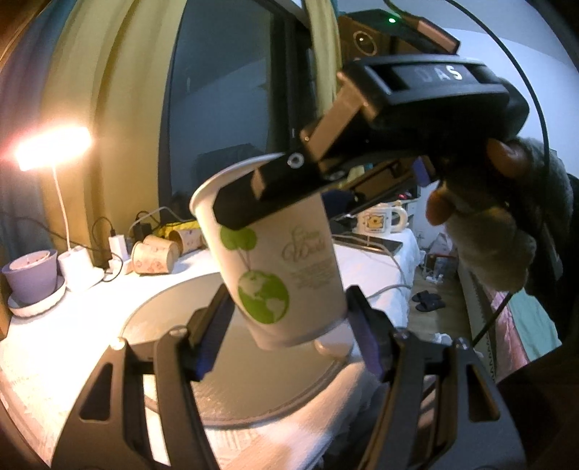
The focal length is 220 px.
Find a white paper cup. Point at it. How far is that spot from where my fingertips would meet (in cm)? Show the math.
Where the fingertips would meet: at (287, 291), depth ~ 13.1 cm
White paper cup: at (278, 266), depth ~ 9.0 cm
Forward = object depth - fingertip depth = 9.0 - 13.1 = -4.1 cm
Right of the fingertips ~ -0.4 cm
Down from the fingertips ~ -2.1 cm
Total distance = sqrt(forward**2 + right**2 + down**2) = sqrt((-4.1)**2 + (-0.4)**2 + (-2.1)**2) = 4.6 cm
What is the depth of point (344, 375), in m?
0.17
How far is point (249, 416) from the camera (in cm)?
13.2
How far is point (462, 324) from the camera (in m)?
1.01
